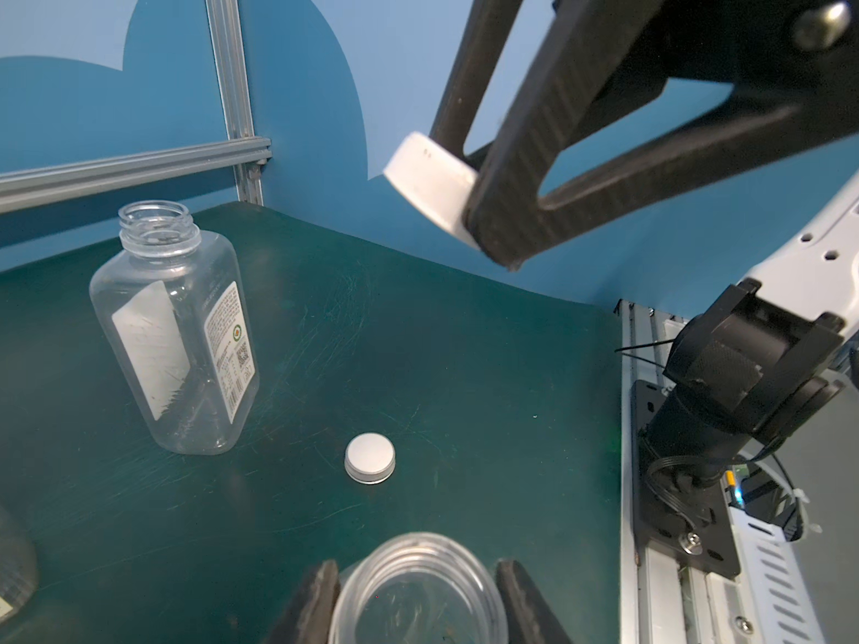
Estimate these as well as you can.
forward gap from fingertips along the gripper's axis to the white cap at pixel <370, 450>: 17 centimetres
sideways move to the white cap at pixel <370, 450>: left by 4 centimetres
